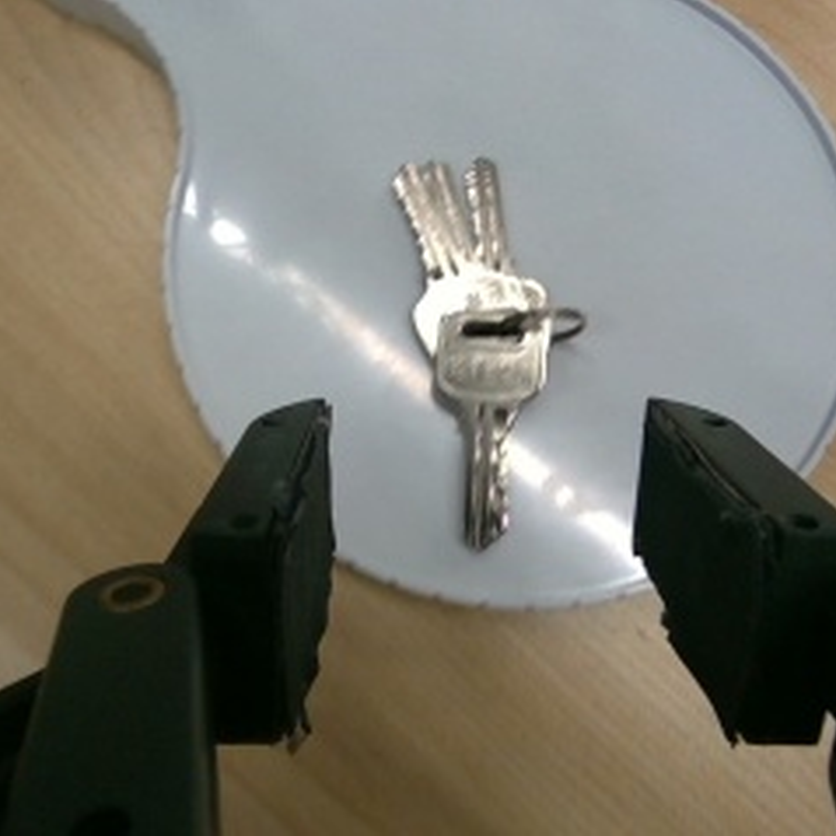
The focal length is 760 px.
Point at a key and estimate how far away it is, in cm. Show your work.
Location: (491, 341)
Edges: (472, 543), (495, 310)
Apparent size = sqrt((495 - 472)^2 + (543 - 310)^2) = 234 px
Real size ≈ 5.3 cm
Distance from the camera = focal length * real size / apparent size = 760 * 5.3 / 234 = 17.2 cm
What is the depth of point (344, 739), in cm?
17.1
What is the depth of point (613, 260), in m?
0.186
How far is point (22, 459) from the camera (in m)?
0.183
